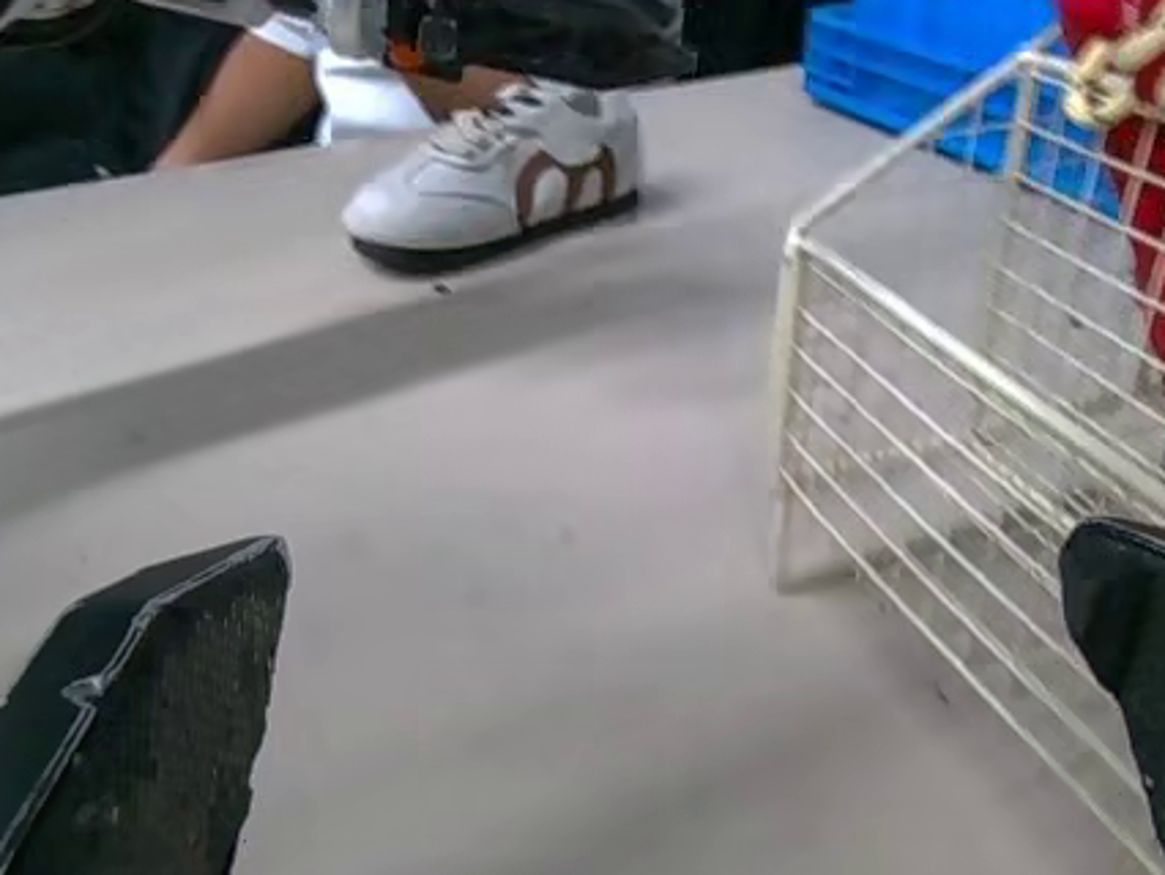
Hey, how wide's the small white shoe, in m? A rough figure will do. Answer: Roughly 0.07 m
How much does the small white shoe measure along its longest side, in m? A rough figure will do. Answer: Roughly 0.15 m
